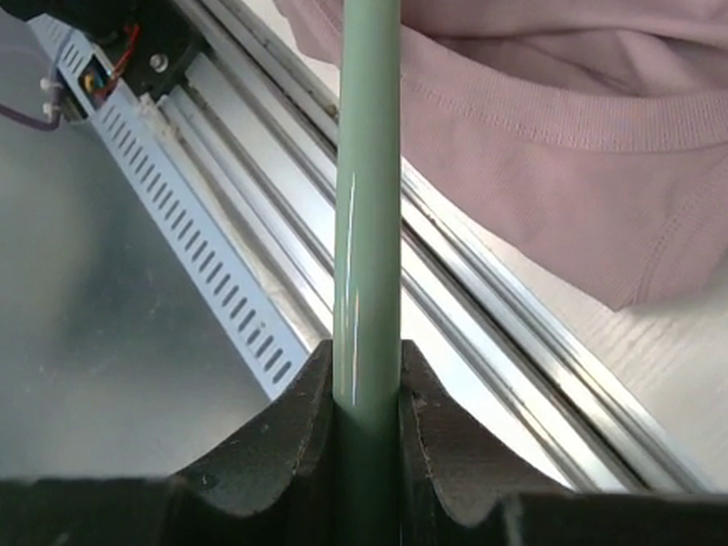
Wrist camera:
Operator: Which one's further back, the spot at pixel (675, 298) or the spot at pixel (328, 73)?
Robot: spot at pixel (328, 73)
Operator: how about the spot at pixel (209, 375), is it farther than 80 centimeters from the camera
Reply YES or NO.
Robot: NO
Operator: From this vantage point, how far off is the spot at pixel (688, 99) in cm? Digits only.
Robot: 26.1
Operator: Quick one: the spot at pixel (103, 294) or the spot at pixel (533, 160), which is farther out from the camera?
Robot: spot at pixel (103, 294)
